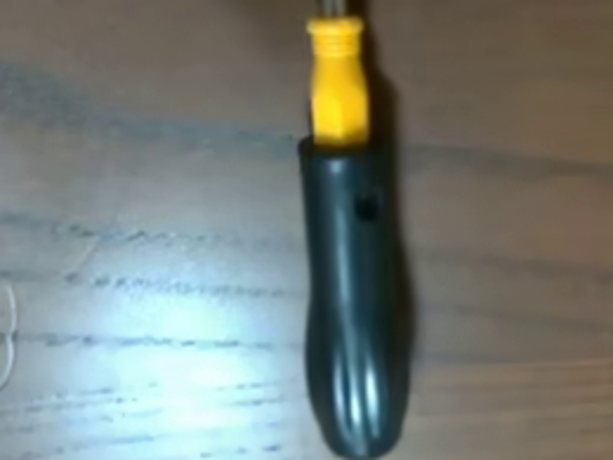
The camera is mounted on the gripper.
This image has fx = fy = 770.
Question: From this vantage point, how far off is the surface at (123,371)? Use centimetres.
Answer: Its depth is about 18.9 centimeters.

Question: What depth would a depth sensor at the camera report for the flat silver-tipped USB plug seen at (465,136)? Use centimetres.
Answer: This image doesn't seem to have a flat silver-tipped USB plug in it.

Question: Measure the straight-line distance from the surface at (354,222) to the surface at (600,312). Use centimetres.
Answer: Close to 7.0 centimeters.

